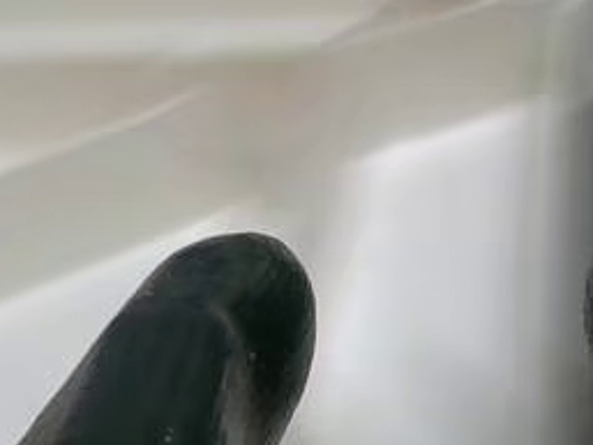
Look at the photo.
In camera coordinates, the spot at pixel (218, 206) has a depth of 0.18 metres.
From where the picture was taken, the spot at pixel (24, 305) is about 0.18 metres away.
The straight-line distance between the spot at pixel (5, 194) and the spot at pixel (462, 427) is 0.11 metres.
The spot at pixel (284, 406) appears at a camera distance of 0.09 metres.
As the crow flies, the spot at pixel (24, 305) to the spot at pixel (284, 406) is 0.10 metres.
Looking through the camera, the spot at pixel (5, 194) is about 0.20 metres away.
